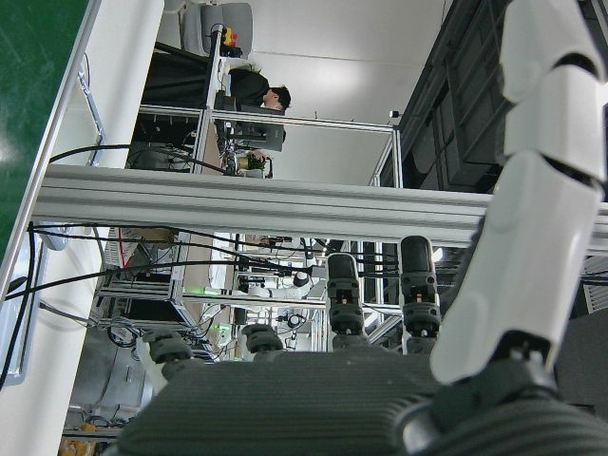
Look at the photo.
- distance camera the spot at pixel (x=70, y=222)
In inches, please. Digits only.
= 18.6
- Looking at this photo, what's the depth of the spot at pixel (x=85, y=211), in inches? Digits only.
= 18.1
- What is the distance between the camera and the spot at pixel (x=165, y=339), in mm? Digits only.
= 181
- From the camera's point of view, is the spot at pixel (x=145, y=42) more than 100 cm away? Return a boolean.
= true
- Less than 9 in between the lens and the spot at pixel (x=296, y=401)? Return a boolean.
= true
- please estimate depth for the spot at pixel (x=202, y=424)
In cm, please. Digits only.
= 8.7
